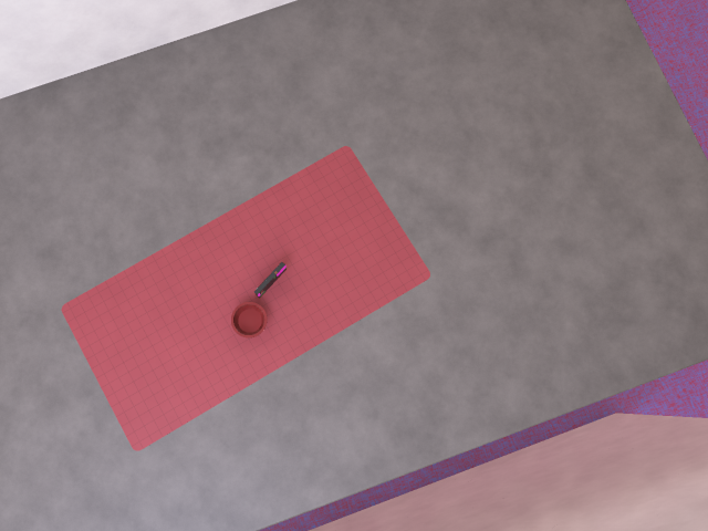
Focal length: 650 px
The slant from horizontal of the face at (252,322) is 0 deg.
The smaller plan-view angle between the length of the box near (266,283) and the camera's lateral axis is 49 deg.
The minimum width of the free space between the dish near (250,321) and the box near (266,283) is 0.012 m.
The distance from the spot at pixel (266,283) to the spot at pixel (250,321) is 0.076 m.
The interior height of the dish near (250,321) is 0.017 m.
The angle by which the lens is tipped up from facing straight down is 12 deg.
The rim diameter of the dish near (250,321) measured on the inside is 0.054 m.
